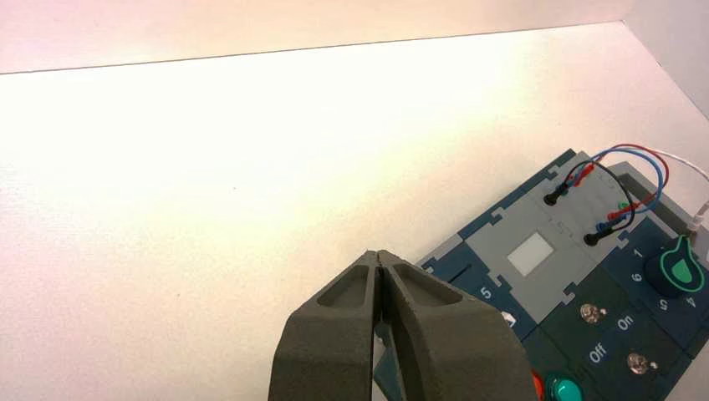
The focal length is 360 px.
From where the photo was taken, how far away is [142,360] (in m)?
0.35

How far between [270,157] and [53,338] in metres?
0.30

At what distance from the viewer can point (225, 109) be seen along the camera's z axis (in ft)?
1.66

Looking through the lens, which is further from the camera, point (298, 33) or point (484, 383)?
point (298, 33)

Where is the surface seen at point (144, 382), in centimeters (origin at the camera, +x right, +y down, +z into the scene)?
(-20.1, 17.2, 34.4)

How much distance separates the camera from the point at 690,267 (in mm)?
348

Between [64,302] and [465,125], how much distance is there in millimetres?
543

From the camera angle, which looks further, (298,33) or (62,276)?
(298,33)

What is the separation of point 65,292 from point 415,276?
41.9cm

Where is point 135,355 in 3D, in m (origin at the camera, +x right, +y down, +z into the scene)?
(-0.214, 0.150, 0.353)

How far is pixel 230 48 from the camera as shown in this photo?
1.797 ft

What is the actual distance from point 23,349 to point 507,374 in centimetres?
45.5

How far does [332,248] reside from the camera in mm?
429

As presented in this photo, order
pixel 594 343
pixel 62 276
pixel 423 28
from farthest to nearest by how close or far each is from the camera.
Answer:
pixel 423 28 > pixel 62 276 > pixel 594 343

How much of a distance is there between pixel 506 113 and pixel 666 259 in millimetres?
300

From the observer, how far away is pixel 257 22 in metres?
0.52

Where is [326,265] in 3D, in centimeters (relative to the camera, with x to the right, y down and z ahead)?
(-3.1, 7.1, 41.9)

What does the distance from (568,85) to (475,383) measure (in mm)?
687

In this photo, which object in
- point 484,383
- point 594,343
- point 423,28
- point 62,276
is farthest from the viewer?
point 423,28

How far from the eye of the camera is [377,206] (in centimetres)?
46.2

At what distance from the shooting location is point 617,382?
0.31 metres

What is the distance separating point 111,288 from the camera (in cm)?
37.9
